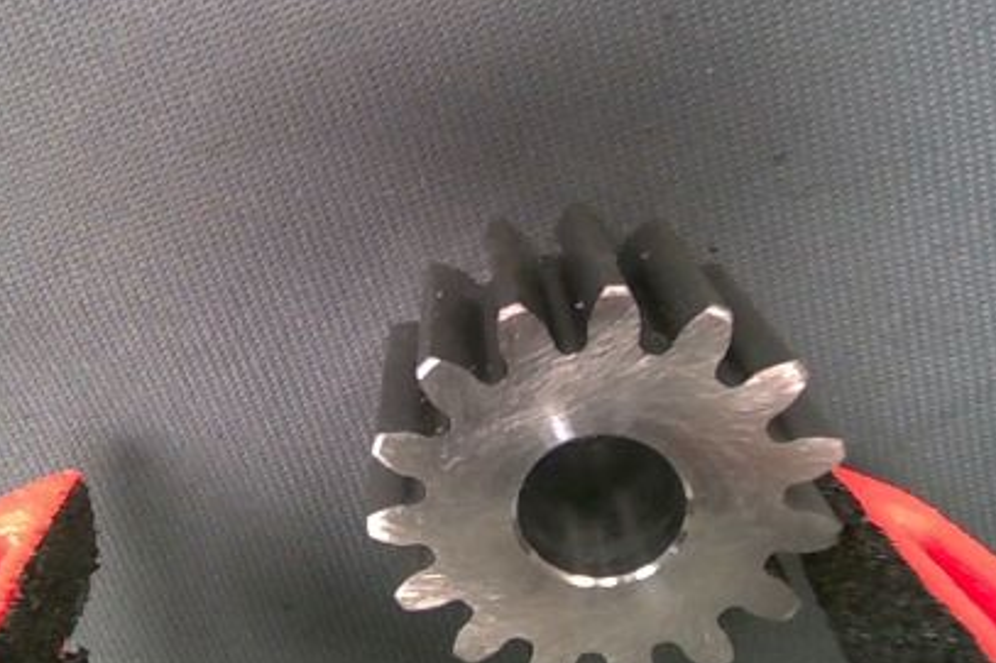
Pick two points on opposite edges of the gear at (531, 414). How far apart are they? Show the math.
True span ≈ 3.9 cm
Edges: (423, 303), (724, 611)
Apparent span = √((724 − 423)² + (611 − 303)²) = 431 px
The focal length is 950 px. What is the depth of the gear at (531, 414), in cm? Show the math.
Depth = focal length × true span ÷ apparent span = 950 × 3.9 ÷ 431 = 8.6 cm
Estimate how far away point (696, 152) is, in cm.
9.7
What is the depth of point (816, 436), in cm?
8.0
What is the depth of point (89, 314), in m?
0.108
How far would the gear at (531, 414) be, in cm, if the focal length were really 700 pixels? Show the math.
Depth = focal length × true span ÷ apparent span = 700 × 3.9 ÷ 431 = 6.3 cm
